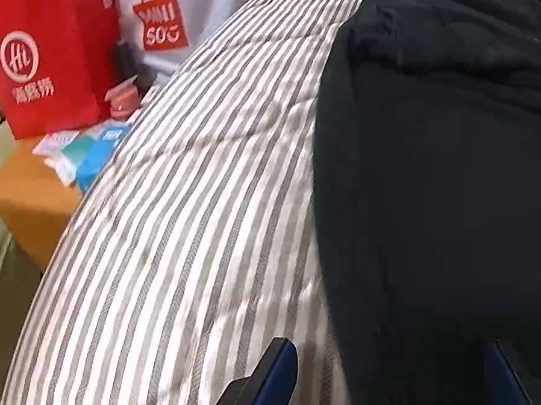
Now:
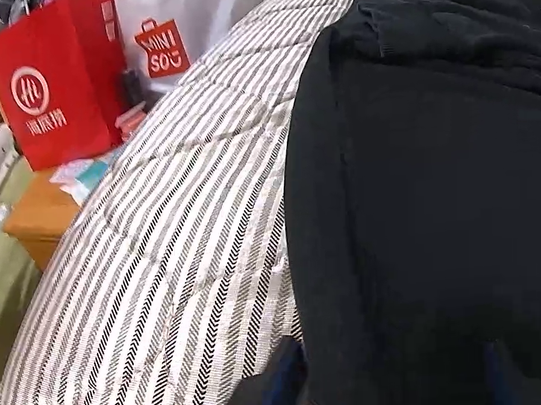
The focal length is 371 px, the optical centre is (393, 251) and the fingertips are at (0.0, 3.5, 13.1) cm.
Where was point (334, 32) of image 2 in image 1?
[351, 32]
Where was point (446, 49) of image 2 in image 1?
[464, 63]
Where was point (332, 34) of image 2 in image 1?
[350, 34]
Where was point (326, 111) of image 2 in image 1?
[347, 118]
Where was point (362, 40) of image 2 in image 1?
[379, 44]
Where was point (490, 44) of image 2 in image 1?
[507, 63]
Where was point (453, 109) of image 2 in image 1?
[470, 131]
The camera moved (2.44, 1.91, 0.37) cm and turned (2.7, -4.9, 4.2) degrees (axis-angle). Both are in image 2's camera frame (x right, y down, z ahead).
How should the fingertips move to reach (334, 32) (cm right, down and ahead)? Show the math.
In image 1: (351, 32)
Lens distortion: large, but it has little effect on this depth
Without the rotation = (351, 32) rotated by (-2.7, 4.9, -4.2) degrees = (369, 59)
Parallax in x = 369 - 334 = 35 px
Pixels from centre = 369 - 393 = -24 px
Depth = (focal length * move right - pixels from centre * move ahead) / parallax = (371 * 2.44 - (-24) * 0.37) / 35 = (905.24 - (-8.88)) / 35 = 914.12 / 35 = 26.1 cm
Right of the camera ≈ -4.8 cm
Down from the camera ≈ -17.9 cm
From the fingertips = (right, down, depth) - fingertips = (-4.8, -17.9, 26.1) - (0.0, 3.5, 13.1) = (-4.8, -21.4, 13.0) cm
Between the fingers? no
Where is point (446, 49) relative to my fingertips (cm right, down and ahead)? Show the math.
In image 1: (464, 63)
Lens distortion: large, but it has little effect on this depth
Without the rotation = (464, 63) rotated by (-2.7, 4.9, -4.2) degrees = (482, 75)
Parallax in x = 482 - 446 = 36 px
Pixels from centre = 482 - 393 = 89 px
Depth = (focal length * move right - pixels from centre * move ahead) / parallax = (371 * 2.44 - 89 * 0.37) / 36 = (905.24 - 32.93) / 36 = 872.31 / 36 = 24.2 cm
Right of the camera ≈ 3.9 cm
Down from the camera ≈ -14.9 cm
From the fingertips = (right, down, depth) - fingertips = (3.9, -14.9, 24.2) - (0.0, 3.5, 13.1) = (3.9, -18.4, 11.1) cm
Between the fingers? no
